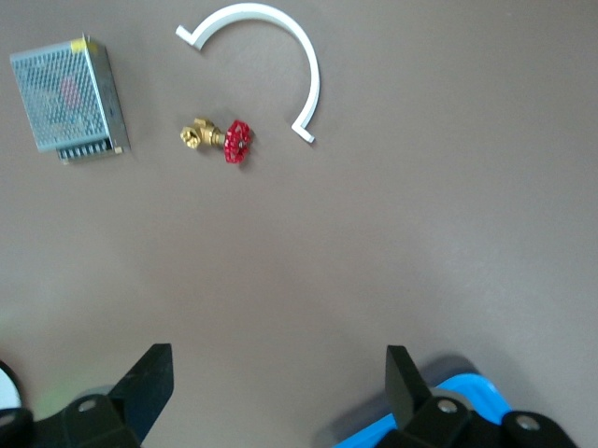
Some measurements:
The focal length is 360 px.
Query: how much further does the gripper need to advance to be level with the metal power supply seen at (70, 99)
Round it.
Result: about 28 cm
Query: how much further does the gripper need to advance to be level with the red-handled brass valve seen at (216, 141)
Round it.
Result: about 28 cm
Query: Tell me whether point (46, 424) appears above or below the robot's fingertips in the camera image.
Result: below
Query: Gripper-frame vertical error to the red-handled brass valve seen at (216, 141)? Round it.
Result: up 14 cm
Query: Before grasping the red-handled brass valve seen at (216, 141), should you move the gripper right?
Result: nope
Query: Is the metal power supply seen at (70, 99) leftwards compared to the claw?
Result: yep
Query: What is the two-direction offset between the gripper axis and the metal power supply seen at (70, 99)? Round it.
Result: left 27 cm, then up 19 cm
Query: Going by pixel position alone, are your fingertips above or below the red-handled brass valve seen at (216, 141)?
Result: below
